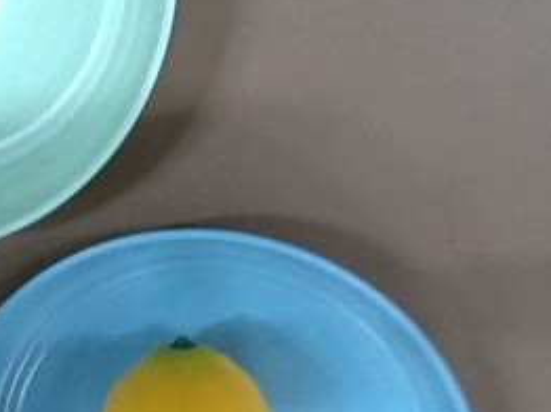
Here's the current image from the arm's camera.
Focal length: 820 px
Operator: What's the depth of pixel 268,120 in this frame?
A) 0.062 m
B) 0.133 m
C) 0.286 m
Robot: C)
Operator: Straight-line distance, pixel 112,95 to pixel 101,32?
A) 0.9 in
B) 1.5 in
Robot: A)
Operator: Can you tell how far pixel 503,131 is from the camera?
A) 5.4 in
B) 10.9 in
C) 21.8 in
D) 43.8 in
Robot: B)
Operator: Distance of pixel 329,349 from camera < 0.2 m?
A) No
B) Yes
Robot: A)
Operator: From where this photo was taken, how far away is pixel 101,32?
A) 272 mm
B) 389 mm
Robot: A)
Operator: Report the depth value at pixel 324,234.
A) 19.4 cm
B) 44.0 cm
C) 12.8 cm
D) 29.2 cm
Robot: D)
